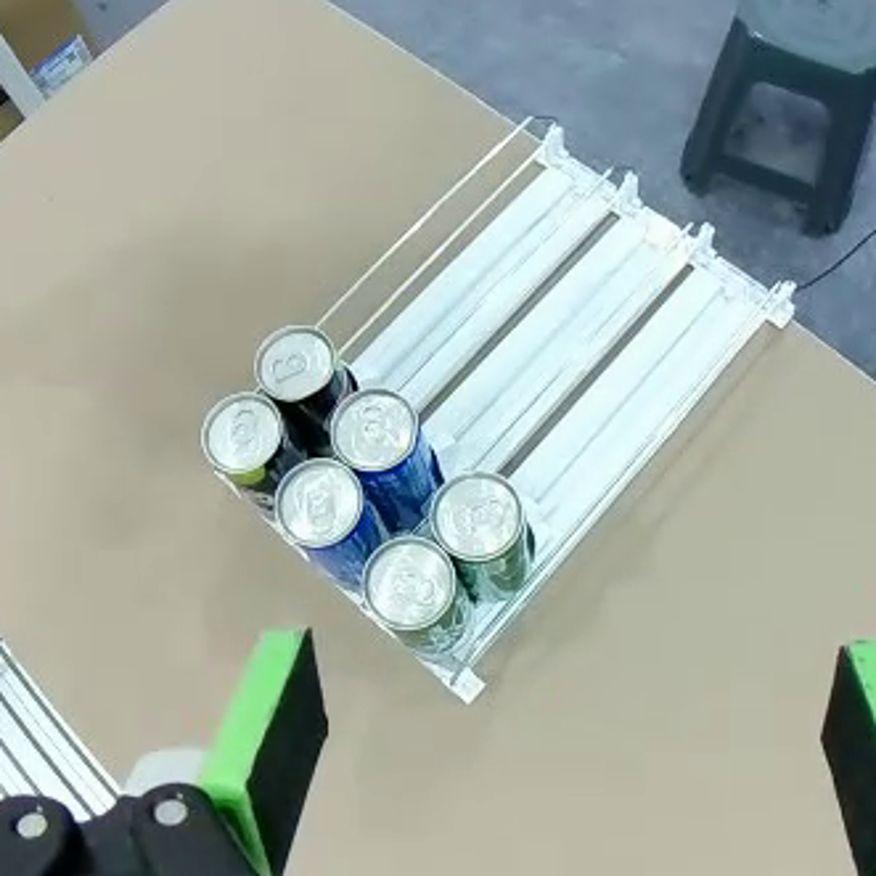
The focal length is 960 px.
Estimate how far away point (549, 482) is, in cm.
67.0
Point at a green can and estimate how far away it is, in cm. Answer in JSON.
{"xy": [482, 527], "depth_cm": 52.0}
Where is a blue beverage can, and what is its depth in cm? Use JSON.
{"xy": [324, 514], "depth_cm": 52.2}
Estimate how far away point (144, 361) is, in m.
0.72
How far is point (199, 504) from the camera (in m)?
0.67
